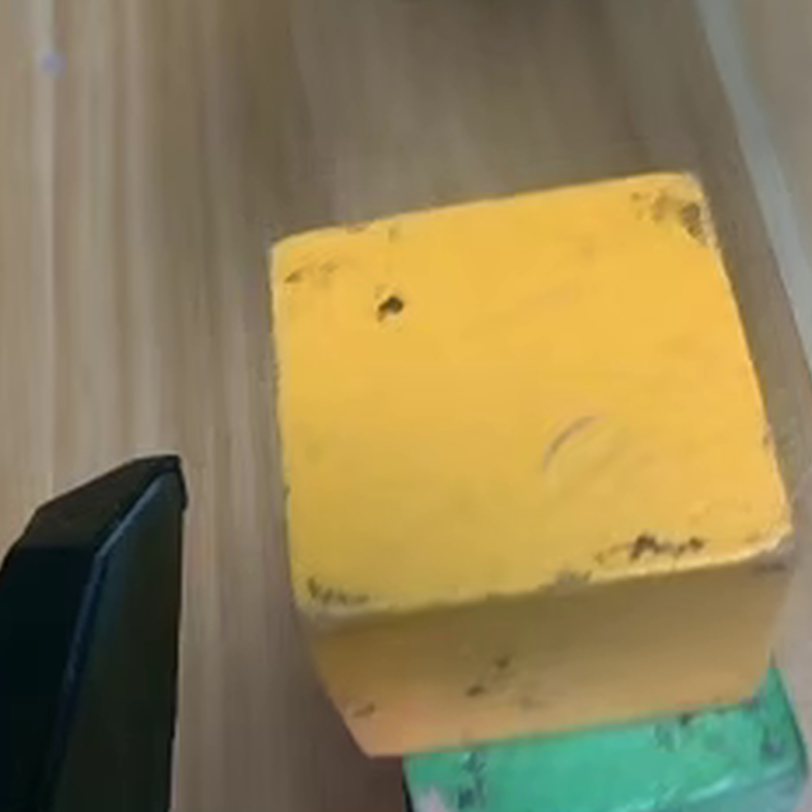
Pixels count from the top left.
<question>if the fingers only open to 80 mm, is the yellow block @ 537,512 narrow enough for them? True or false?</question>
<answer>True</answer>
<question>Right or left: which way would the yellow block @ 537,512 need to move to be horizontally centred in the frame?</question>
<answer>left</answer>
